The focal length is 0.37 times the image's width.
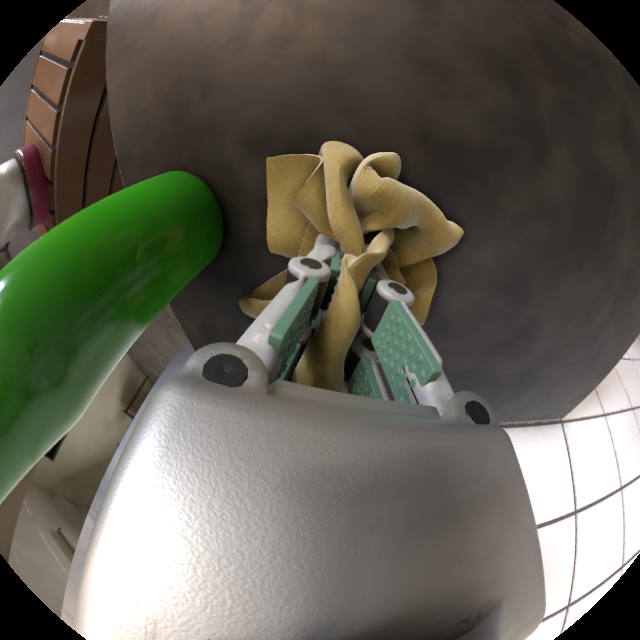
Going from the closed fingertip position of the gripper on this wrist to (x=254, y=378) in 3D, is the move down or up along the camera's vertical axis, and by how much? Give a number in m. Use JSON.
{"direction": "down", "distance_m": 0.025}

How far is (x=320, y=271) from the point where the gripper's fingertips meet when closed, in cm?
4.7

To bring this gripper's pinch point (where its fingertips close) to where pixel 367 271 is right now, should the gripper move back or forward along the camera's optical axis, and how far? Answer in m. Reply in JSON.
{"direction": "back", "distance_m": 0.040}

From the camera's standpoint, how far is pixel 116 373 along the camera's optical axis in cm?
258.6

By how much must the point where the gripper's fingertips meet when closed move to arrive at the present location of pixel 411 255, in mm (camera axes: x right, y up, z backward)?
(41, 20, 7)

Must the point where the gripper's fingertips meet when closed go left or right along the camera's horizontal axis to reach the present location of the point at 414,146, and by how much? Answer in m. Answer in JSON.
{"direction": "right", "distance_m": 0.037}

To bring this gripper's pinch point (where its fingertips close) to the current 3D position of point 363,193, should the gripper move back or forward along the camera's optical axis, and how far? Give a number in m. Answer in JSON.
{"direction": "back", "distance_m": 0.046}

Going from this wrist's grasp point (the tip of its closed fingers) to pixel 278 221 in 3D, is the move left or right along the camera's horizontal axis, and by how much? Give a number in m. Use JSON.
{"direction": "left", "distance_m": 0.032}

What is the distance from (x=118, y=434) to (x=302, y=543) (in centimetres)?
438.5

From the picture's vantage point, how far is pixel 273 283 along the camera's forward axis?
0.16m

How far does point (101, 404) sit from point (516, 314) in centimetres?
410.3

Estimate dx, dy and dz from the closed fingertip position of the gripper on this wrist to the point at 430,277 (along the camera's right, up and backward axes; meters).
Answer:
(0.053, 0.009, 0.005)

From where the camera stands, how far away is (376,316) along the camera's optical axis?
0.295ft

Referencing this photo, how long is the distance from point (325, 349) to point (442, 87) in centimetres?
13.3

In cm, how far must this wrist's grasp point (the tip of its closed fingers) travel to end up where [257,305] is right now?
6.3

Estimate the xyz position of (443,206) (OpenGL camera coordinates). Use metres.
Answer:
(0.065, 0.060, -0.104)

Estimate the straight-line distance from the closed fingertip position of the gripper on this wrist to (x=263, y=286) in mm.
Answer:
63

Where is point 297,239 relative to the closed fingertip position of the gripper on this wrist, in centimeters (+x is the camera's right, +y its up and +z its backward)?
(-2.1, 3.1, -0.1)

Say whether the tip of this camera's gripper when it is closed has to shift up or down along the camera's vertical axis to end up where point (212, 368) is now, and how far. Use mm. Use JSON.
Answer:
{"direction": "down", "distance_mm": 23}

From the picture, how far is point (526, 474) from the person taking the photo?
17.4 cm
